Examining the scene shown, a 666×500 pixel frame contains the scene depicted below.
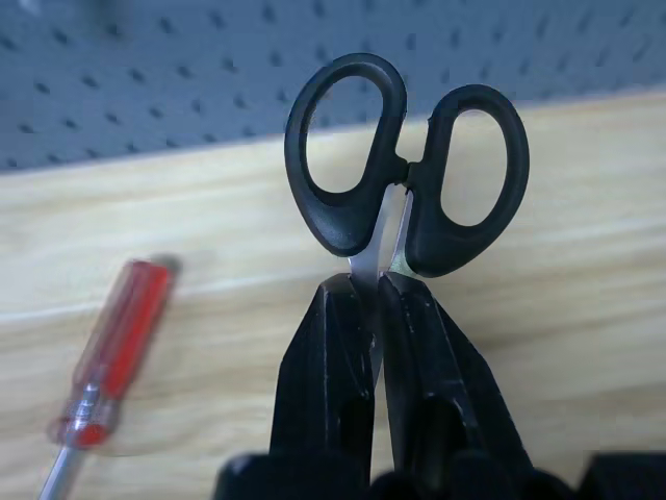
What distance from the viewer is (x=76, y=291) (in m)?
0.20

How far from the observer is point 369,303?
96 mm

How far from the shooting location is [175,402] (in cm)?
18.0

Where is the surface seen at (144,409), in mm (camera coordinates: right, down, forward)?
(-83, 69, 179)

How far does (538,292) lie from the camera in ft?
0.64

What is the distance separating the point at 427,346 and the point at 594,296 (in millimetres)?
165

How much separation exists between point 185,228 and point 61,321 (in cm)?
7.4

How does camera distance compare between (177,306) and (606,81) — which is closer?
(177,306)

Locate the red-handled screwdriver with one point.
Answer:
(105, 360)

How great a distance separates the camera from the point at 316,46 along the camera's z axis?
0.21 meters

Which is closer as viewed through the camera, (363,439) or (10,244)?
(363,439)

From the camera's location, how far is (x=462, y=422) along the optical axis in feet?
0.20

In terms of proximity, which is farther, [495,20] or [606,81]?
[606,81]

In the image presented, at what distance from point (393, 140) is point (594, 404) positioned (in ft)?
0.51

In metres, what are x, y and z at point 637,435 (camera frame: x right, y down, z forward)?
(0.125, 0.075, 0.168)

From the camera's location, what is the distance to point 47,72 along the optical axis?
0.661ft

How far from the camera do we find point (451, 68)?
0.23 meters

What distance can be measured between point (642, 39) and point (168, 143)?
0.28 m
